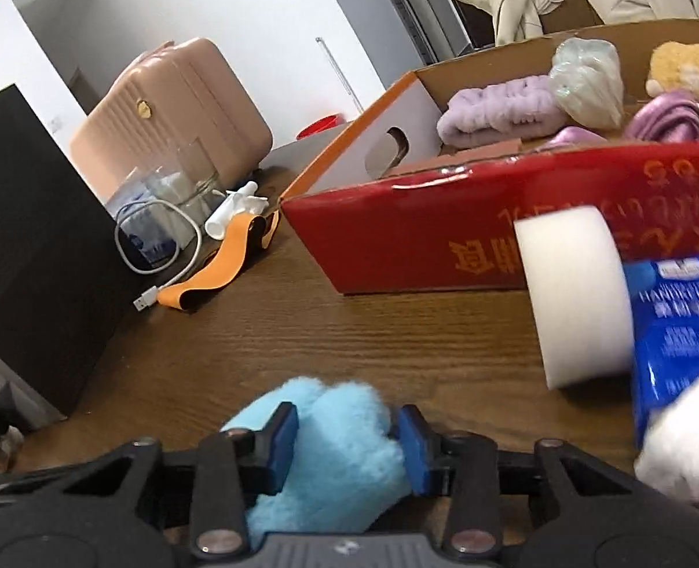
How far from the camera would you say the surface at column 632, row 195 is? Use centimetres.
13.1 cm.
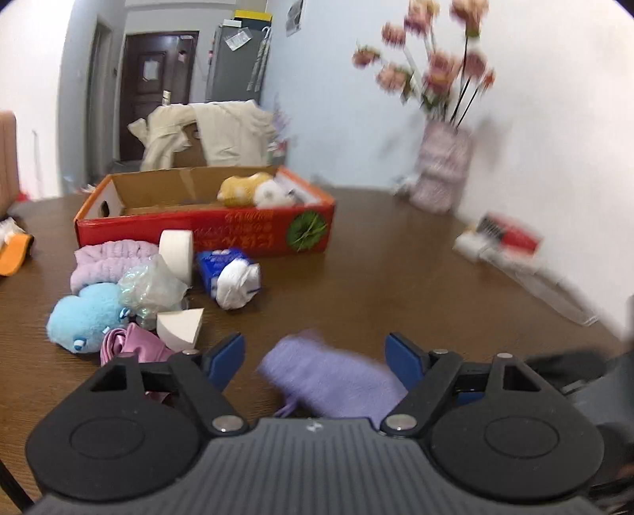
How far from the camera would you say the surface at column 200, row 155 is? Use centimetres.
103.8 cm.
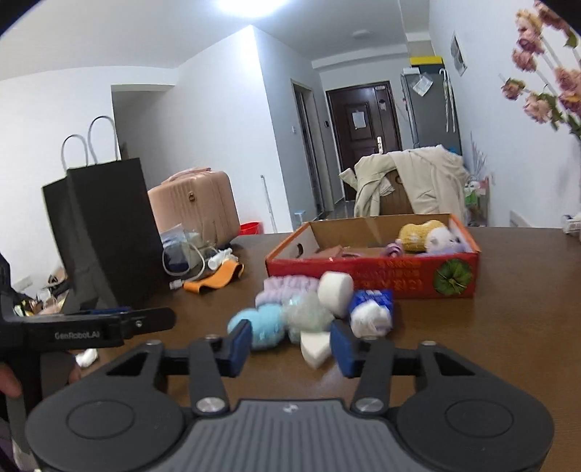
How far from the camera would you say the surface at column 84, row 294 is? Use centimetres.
44.5 cm.
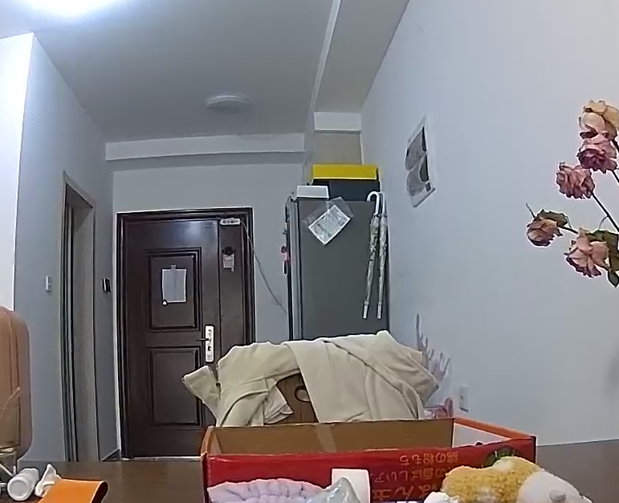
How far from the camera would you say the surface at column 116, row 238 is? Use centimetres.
506.3 cm.
